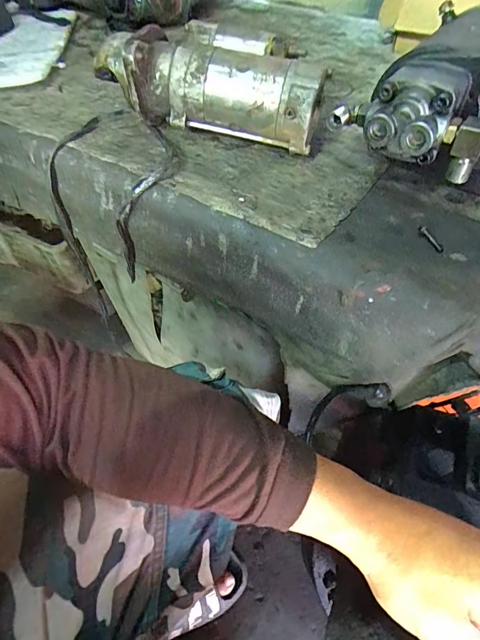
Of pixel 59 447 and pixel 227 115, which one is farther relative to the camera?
pixel 227 115

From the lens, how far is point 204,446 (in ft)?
0.84

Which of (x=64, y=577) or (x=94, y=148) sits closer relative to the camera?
(x=64, y=577)

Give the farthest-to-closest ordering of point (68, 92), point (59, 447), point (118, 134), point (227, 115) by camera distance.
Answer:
point (68, 92) > point (118, 134) > point (227, 115) > point (59, 447)

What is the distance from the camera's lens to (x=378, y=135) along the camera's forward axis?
0.35m

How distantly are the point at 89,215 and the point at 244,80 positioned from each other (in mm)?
234

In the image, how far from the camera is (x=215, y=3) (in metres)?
0.94

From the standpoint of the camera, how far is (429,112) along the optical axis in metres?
0.33

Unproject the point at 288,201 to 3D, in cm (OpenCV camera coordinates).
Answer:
(4.8, -11.9, 38.1)

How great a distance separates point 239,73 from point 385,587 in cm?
46.7

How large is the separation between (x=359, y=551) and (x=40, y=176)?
1.710ft

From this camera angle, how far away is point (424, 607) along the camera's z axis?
0.743 ft

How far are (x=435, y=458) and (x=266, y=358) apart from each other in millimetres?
236

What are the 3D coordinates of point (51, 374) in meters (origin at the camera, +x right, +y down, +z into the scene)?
(-0.119, 0.034, 0.240)

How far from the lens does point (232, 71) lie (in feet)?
1.31

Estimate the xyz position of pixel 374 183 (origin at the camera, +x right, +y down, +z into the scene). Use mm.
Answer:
(143, -146, 404)

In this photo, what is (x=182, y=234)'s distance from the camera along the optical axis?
1.287 ft

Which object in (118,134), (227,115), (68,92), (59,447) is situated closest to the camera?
(59,447)

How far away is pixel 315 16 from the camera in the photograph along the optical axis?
79.5 cm

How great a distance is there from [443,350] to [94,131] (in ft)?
1.52

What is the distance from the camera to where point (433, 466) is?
0.41 m

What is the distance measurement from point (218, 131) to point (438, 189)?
0.25 metres

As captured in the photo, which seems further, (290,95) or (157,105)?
(157,105)
